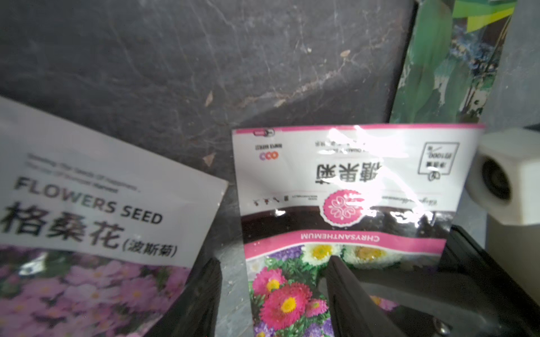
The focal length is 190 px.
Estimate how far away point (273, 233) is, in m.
0.103
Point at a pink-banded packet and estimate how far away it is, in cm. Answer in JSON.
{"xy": [353, 192], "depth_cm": 9.4}
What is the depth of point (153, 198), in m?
0.077
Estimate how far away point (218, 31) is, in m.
0.076
